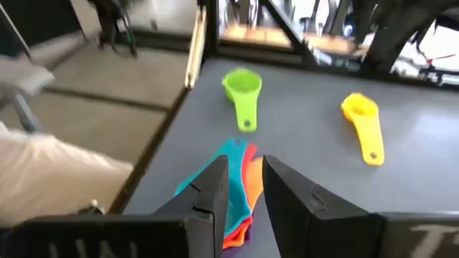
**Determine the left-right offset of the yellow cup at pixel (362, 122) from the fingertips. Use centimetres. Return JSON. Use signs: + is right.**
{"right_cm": 19.7}

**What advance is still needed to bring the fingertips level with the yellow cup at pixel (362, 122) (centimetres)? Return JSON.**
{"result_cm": 24.6}

